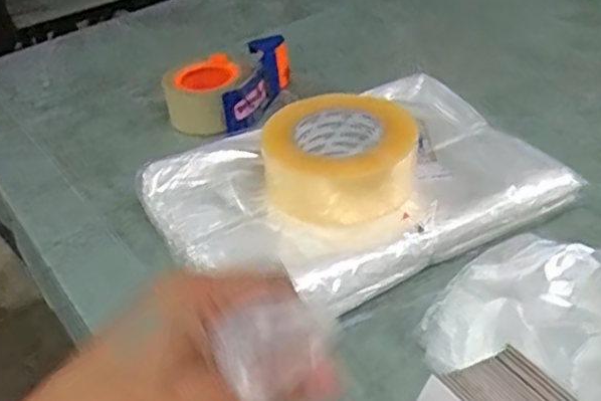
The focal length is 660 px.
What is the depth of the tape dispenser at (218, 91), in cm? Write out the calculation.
Edges: (167, 111), (290, 71)
Actual span ≈ 15.3 cm
Span in the image = √((290 − 167)² + (111 − 71)²) = 129 px
Distance from the camera = focal length × actual span / span in the image = 660 × 15.3 / 129 = 78.3 cm
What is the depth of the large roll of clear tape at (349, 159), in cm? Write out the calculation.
Edges: (261, 151), (416, 151)
Actual span ≈ 13.7 cm
Span in the image = 416 − 261 = 155 px
Distance from the camera = focal length × actual span / span in the image = 660 × 13.7 / 155 = 58.3 cm
